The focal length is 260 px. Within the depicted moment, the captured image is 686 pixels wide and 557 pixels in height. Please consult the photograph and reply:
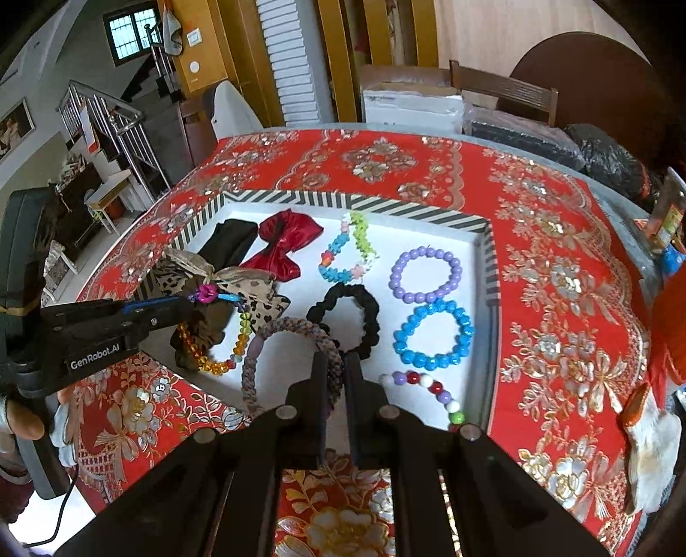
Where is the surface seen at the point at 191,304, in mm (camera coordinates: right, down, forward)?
(-110, 9, 187)

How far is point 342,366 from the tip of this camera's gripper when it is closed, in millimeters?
5

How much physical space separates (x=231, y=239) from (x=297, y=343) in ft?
0.453

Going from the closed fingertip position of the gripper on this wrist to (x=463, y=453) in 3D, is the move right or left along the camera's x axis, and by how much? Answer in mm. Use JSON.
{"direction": "right", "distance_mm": 35}

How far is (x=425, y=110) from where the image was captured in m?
0.492

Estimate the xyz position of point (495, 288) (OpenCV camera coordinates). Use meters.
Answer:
(0.127, -0.004, 0.175)

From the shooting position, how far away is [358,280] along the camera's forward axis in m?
0.238

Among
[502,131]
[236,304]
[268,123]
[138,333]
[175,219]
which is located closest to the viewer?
[138,333]

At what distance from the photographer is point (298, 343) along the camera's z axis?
8.21 inches

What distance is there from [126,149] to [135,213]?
92.1 cm

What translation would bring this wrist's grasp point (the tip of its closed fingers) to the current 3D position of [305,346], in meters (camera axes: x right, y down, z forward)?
(-0.021, 0.006, 0.077)

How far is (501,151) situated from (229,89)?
1.067 metres

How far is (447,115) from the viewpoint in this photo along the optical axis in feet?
1.565

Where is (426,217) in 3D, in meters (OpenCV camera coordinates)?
(0.097, -0.077, 0.247)

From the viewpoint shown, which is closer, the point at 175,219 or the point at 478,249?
the point at 478,249

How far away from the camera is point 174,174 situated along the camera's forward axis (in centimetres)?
200.3

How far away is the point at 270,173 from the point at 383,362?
36.7cm

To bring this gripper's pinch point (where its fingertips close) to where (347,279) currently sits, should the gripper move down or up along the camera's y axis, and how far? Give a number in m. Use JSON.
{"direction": "up", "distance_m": 0.049}

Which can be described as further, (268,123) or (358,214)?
(268,123)

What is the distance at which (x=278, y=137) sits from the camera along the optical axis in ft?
1.688

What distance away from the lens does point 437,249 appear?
23.9cm

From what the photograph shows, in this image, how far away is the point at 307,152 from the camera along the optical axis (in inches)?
17.52

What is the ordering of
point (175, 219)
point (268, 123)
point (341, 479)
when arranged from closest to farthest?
point (341, 479) → point (175, 219) → point (268, 123)

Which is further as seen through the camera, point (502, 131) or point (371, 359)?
point (502, 131)

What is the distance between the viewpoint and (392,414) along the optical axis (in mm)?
75

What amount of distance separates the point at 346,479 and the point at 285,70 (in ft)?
4.260

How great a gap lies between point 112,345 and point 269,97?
1.257 metres
